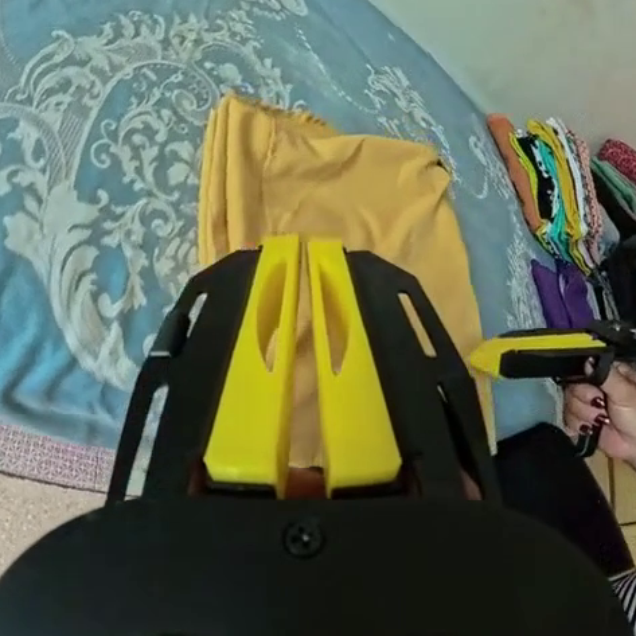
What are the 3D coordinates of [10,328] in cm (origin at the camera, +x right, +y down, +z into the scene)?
(-17.7, 1.3, 17.7)

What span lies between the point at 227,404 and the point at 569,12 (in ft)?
4.300

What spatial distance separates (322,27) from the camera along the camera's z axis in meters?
0.537

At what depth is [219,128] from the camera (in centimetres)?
30.0

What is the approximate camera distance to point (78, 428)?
26.6cm

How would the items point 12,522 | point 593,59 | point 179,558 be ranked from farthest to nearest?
point 593,59, point 12,522, point 179,558

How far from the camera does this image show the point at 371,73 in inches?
23.35

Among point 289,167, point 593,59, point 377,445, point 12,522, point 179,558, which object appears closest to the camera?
point 179,558

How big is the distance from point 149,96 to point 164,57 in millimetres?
66

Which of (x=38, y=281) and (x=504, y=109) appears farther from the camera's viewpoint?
(x=504, y=109)

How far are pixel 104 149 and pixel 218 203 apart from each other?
10.1 cm

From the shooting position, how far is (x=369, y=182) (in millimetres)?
417

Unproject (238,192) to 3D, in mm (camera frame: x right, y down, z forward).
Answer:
(-63, -98, 285)

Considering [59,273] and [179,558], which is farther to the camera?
[59,273]

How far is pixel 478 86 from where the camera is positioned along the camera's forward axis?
998 millimetres

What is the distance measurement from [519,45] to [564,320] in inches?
31.83

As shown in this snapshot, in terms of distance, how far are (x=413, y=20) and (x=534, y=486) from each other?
43.35 inches

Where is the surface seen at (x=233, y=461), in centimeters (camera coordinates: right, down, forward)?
(-1.5, 2.7, 6.7)

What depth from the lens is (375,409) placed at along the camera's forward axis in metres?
0.077

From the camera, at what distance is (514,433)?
0.552 m

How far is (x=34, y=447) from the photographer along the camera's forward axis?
0.550 metres

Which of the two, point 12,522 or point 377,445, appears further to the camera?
point 12,522

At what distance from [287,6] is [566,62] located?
3.204 ft
